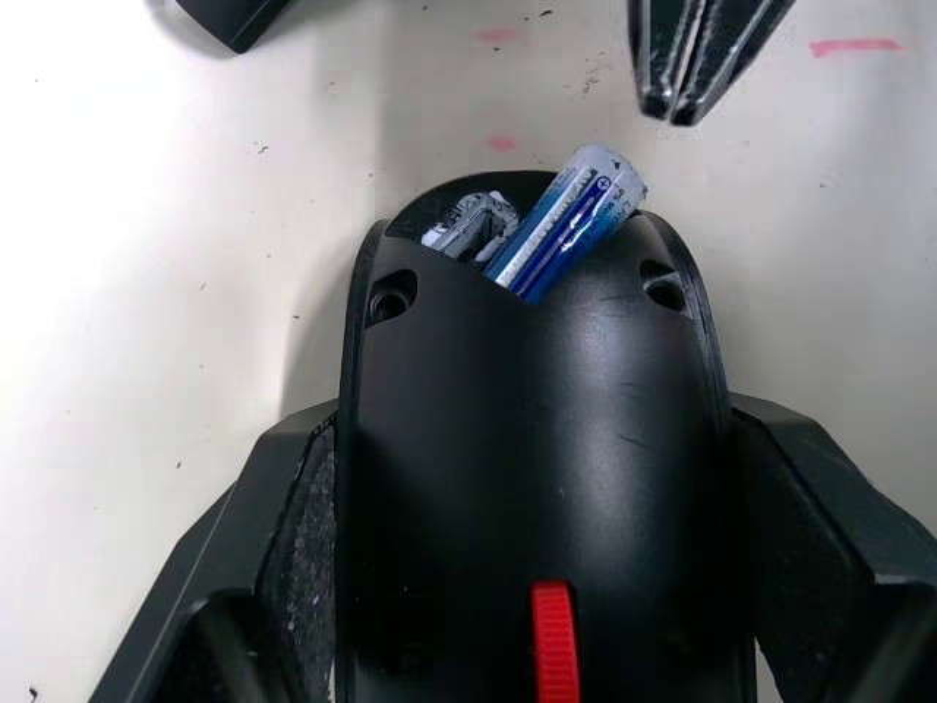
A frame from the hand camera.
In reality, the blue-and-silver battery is 12 mm wide.
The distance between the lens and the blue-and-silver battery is 95 mm.
